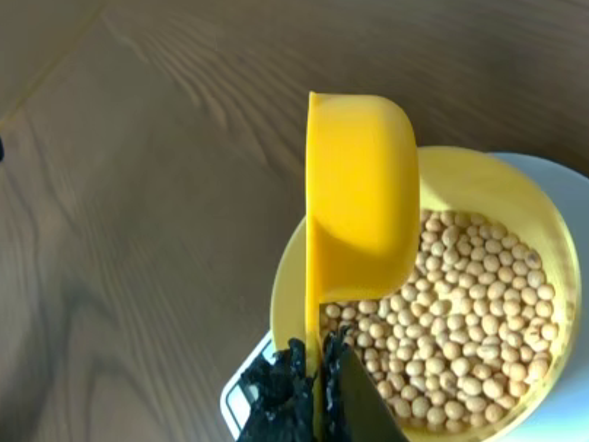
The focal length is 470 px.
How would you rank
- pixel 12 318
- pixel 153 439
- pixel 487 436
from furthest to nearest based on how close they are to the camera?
1. pixel 12 318
2. pixel 153 439
3. pixel 487 436

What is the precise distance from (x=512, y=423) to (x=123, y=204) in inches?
16.22

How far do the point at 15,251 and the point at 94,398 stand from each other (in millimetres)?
277

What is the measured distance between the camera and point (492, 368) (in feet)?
0.598

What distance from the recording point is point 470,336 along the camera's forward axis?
19.3cm

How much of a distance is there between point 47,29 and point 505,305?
82.4 centimetres

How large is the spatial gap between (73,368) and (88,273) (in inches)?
3.57

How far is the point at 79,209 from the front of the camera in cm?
51.9

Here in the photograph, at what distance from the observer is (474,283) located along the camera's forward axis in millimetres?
201

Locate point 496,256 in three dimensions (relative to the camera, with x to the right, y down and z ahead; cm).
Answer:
(8.7, 1.5, 20.1)

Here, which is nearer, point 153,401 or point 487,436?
point 487,436

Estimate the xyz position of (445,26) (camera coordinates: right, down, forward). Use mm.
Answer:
(109, -140, 337)

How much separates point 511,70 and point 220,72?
0.288m

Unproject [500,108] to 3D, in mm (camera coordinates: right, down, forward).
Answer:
(125, -68, 282)

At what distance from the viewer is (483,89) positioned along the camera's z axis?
296 mm

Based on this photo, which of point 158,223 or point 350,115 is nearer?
point 350,115

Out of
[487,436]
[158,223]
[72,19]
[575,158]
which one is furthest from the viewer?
[72,19]

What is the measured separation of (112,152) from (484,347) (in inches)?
18.28

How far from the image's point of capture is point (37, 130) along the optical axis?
693 mm

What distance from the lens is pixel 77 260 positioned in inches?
18.70

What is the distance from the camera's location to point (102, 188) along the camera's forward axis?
51.1 centimetres

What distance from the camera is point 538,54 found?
284 millimetres

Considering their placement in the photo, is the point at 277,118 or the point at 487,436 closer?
the point at 487,436
